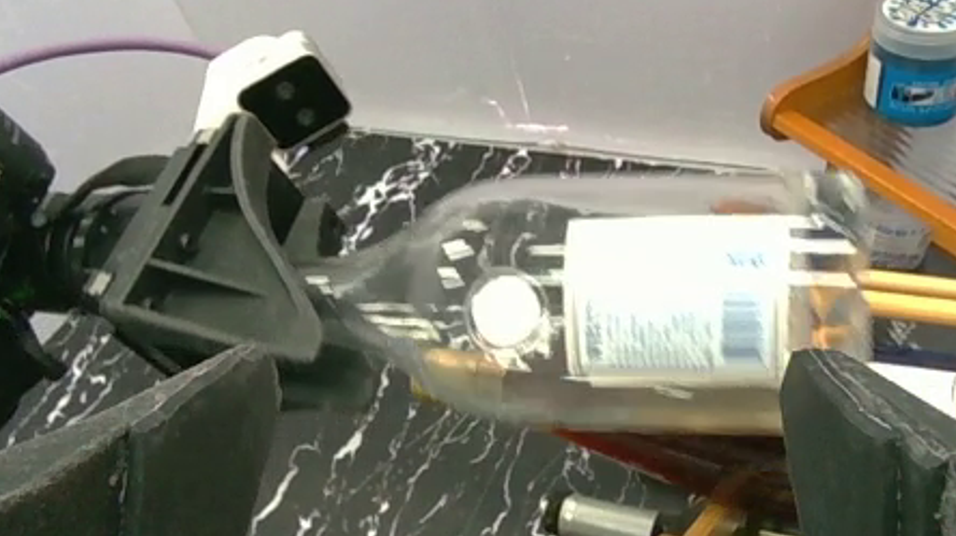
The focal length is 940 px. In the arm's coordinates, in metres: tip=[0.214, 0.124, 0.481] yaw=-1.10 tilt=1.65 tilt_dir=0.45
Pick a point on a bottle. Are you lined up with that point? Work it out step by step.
Bottle: at (586, 302)
Going straight down, the gripper lands: below the image
Error right in the image ≈ -0.011 m
Error up in the image ≈ 0.102 m
Image right, in the arm's axes = (cos(yaw), sin(yaw)) = (cos(-1.10), sin(-1.10)) = (0.454, -0.891)
Image up, in the arm's axes = (-sin(yaw), cos(yaw)) = (0.891, 0.454)
Move = error right · image right + error up · image up = -0.011 · (0.454, -0.891) + 0.102 · (0.891, 0.454) = (0.086, 0.056) m
Goal = tip + move = (0.214, 0.124) + (0.086, 0.056) = (0.300, 0.180) m
Distance to move = √(0.086² + 0.056²) = 0.103 m
Lined up (within 0.02 m)? 0.103 ≥ 0.02, so no
